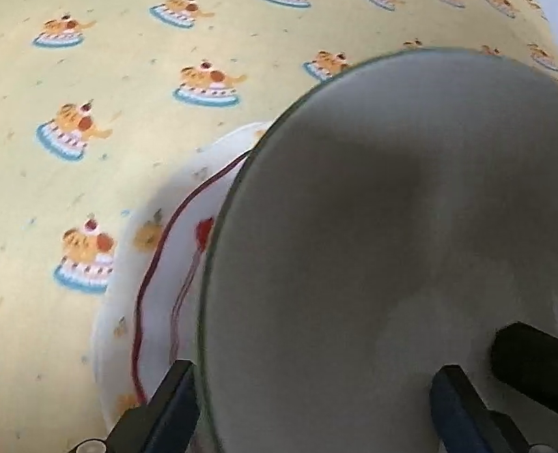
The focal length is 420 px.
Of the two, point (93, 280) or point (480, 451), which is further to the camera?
point (93, 280)

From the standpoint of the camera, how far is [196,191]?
15.2cm

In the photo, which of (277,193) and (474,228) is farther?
(474,228)

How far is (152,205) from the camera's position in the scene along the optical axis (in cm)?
15.5

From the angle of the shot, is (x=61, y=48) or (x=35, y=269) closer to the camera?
(x=35, y=269)

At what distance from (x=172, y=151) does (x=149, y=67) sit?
6.4 cm

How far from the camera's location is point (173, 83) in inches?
9.06

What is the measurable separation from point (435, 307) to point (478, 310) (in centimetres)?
1.4

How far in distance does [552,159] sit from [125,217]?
6.99 inches

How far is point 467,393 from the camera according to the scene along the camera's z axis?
0.086m

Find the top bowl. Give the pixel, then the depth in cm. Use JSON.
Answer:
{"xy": [454, 260], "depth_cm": 11.1}

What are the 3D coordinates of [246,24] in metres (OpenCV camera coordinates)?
(-0.024, -0.138, 0.262)

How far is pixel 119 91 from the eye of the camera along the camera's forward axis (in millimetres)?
221

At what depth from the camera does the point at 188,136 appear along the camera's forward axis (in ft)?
0.713

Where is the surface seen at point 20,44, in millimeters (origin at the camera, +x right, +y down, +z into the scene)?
(-175, -125, 225)

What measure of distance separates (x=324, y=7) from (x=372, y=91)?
0.809 feet

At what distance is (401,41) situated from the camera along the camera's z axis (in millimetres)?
287

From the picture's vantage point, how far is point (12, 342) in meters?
0.159
